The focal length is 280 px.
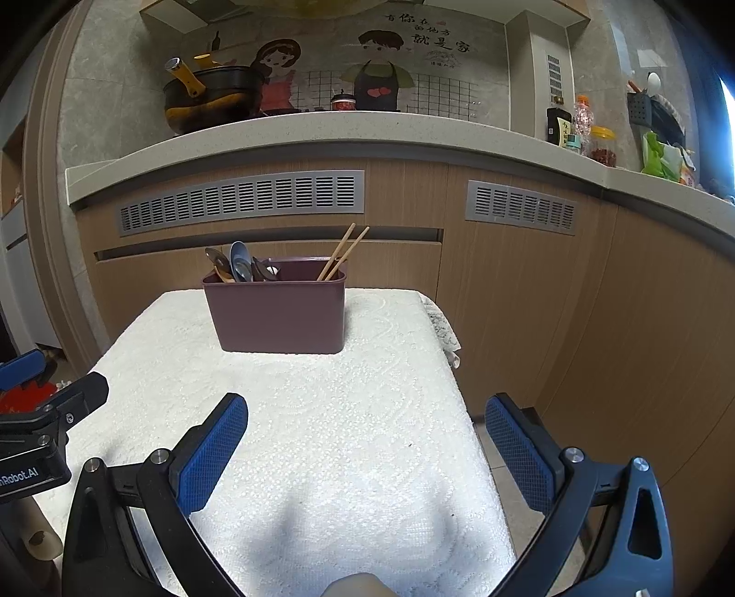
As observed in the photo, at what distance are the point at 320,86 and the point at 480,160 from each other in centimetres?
74.5

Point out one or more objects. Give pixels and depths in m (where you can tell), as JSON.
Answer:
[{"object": "white lace-covered table", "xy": [322, 436]}, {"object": "maroon utensil holder", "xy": [280, 312], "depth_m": 0.337}]

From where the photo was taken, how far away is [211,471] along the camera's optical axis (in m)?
0.072

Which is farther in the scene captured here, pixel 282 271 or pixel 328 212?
pixel 328 212

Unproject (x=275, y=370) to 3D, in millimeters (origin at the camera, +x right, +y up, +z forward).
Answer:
(-113, -74, 338)

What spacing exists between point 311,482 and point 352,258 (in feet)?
1.344

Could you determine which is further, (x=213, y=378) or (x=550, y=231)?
(x=550, y=231)

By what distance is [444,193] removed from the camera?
476 mm

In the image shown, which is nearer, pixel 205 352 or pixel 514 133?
pixel 205 352

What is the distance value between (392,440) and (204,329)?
0.343m

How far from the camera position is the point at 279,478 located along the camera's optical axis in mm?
209

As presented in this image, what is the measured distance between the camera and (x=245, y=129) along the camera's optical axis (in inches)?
15.11

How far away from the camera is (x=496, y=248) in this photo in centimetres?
52.6

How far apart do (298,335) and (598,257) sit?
682mm

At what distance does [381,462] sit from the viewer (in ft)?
0.757

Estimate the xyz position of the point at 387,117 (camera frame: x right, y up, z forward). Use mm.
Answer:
(35, 321, 387)

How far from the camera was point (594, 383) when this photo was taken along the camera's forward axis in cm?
51.3

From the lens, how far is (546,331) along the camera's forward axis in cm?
63.0
